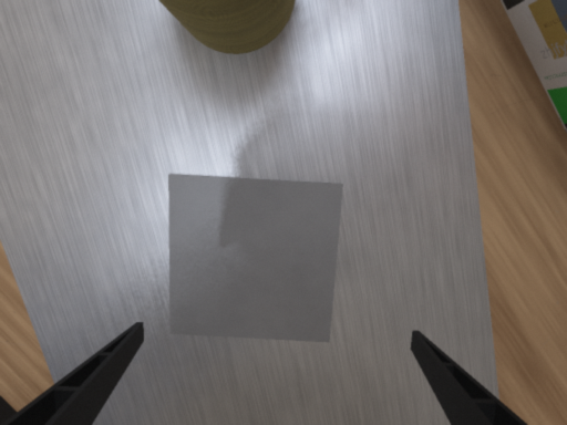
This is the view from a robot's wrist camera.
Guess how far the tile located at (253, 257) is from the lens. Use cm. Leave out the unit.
22.7
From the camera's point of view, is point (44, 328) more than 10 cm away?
Yes
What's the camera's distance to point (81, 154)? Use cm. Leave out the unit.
21.7
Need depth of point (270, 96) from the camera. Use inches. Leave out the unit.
8.3
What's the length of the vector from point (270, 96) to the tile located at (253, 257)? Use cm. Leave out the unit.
9.4
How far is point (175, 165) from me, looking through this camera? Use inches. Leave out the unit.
8.6
